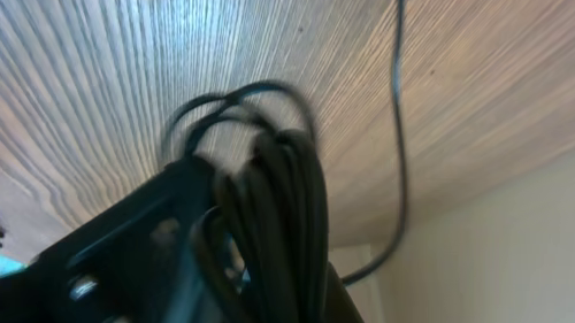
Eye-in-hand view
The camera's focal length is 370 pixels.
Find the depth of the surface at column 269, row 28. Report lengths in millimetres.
208 mm
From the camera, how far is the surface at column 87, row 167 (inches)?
13.6 in
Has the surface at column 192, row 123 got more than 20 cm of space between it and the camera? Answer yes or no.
yes
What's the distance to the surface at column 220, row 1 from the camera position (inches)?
7.3 in
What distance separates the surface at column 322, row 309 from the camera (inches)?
2.7 in
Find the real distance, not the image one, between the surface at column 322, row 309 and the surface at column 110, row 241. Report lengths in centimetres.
9.9 cm
